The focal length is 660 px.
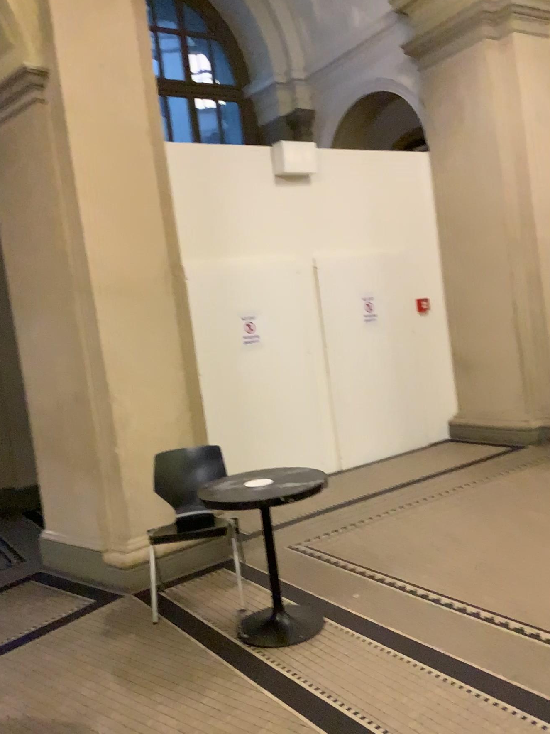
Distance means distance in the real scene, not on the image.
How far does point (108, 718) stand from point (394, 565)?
184cm

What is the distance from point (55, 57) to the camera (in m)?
3.93

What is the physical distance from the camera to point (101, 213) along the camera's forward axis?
13.4ft

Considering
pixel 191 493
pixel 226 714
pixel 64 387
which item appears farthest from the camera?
pixel 64 387

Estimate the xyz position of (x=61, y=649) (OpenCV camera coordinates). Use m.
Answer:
(-1.07, 1.41, 3.32)

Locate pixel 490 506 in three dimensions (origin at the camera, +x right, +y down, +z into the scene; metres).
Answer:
(1.54, 0.99, 4.74)

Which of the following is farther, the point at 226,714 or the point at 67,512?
the point at 67,512

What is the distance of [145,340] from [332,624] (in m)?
2.03

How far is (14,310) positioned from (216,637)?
2.60 metres

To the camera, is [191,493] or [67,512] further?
[67,512]

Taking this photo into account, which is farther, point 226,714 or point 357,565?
point 357,565

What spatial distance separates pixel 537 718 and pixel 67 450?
3143mm

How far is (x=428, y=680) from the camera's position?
2654 mm

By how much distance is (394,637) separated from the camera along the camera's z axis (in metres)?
3.03

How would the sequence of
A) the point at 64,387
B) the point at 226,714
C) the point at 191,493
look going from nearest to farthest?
the point at 226,714
the point at 191,493
the point at 64,387

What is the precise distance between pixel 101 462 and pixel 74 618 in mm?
927

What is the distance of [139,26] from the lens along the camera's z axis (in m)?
4.22

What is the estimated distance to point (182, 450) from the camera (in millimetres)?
4141

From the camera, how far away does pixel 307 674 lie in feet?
9.26

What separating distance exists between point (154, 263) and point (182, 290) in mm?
353

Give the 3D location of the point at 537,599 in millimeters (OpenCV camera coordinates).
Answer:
(1269, 1123, 3223)

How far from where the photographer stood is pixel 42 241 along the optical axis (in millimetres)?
4270

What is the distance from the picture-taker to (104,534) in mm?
4204
